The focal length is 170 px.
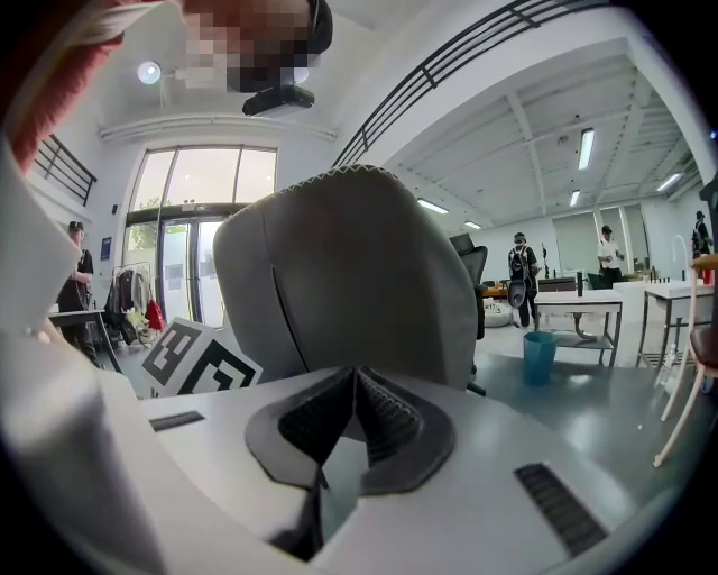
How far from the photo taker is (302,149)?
3712 millimetres

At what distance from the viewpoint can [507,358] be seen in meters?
1.11

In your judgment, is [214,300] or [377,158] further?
[214,300]

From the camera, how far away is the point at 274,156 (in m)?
3.61

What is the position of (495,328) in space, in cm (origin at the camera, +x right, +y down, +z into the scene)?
(258.8, 84.7, 268.3)

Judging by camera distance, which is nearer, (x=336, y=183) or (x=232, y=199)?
(x=336, y=183)

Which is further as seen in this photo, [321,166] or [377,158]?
[321,166]

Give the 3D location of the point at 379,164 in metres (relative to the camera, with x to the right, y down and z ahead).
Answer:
(0.298, -1.789, 2.222)

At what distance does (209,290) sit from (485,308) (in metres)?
5.93

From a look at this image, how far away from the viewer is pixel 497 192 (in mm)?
3230

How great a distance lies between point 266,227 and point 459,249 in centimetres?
147.5

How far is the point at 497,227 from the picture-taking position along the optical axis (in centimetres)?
521.5

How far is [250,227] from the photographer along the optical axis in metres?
0.18

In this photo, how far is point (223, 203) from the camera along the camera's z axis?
299.6cm

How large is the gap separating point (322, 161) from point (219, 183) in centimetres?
269.5

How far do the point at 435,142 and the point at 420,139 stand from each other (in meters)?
0.54

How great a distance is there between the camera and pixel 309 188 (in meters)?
0.15

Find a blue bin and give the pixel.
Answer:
[540,358]
